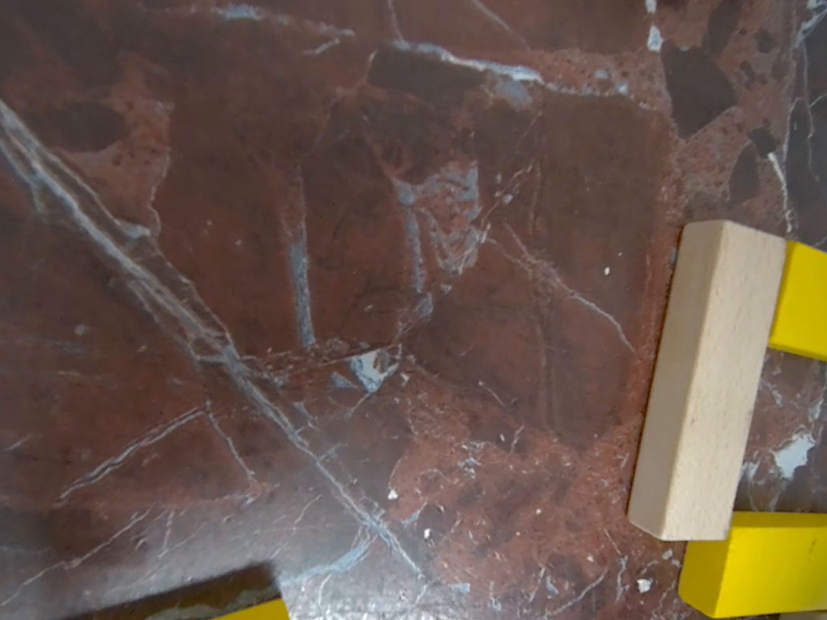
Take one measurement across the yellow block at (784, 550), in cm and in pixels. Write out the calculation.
Physical size ≈ 3.3 cm
Endpoints: (783, 612), (786, 514)
Size in pixels = √((786 − 783)² + (612 − 514)²) = 98 px
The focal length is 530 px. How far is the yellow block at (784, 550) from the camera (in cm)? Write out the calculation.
Depth = focal length × physical size ÷ size in pixels = 530 × 3.3 ÷ 98 = 17.8 cm
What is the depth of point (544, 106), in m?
0.14
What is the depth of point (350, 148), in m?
0.12
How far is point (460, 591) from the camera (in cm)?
15.3
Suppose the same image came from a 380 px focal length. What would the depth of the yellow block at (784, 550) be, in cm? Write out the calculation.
Depth = focal length × physical size ÷ size in pixels = 380 × 3.3 ÷ 98 = 12.8 cm
